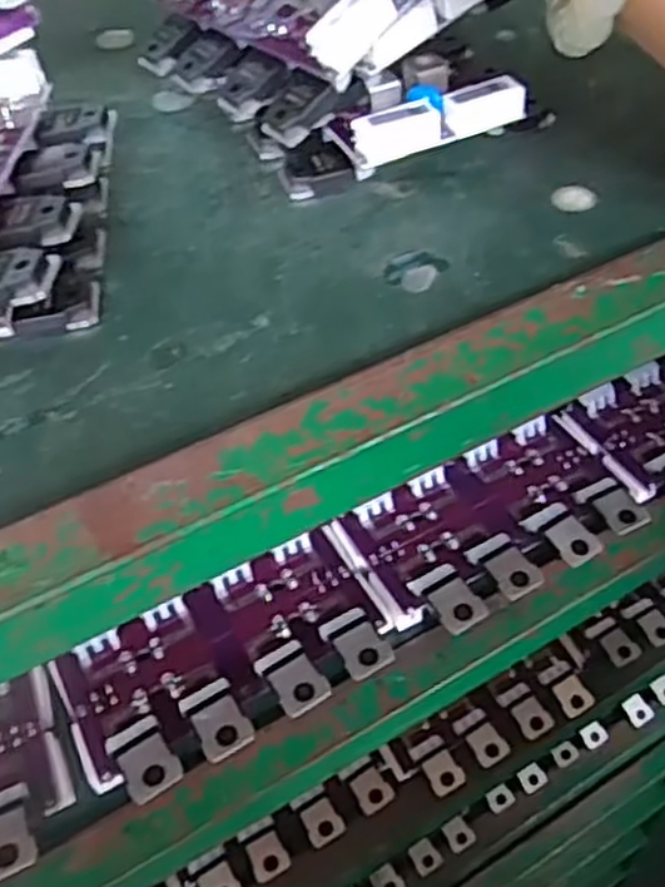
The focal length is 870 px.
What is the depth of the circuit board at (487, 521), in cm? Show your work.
Edges: (366, 580), (605, 457)
Physical size: about 10.1 cm
Size in the image = sqrt((605 - 366)^2 + (580 - 457)^2) = 269 px
Distance from the camera = focal length * physical size / size in the image = 870 * 10.1 / 269 = 32.7 cm
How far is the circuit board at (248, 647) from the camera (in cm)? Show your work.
Edges: (82, 773), (394, 601)
Physical size: about 11.9 cm
Size in the image = sqrt((394 - 82)^2 + (773 - 601)^2) = 356 px
Distance from the camera = focal length * physical size / size in the image = 870 * 11.9 / 356 = 29.1 cm
